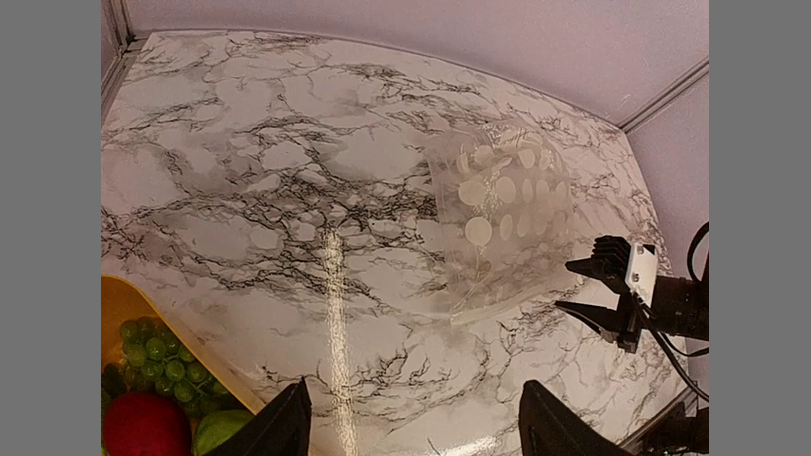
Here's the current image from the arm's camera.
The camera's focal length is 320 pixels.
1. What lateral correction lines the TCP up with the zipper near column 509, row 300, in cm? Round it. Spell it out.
thirteen centimetres to the right
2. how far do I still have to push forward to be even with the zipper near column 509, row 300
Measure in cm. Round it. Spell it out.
twenty-six centimetres
